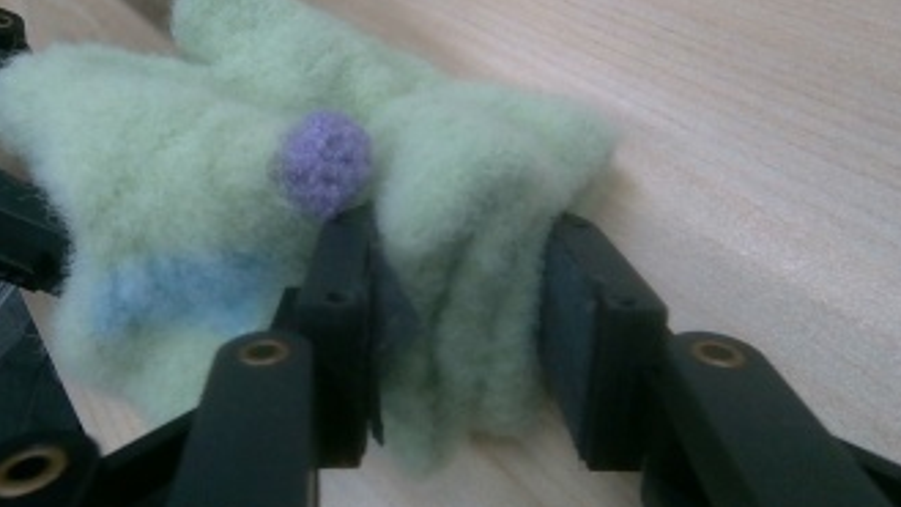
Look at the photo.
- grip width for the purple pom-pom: 14 mm
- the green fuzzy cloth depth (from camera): 114 mm
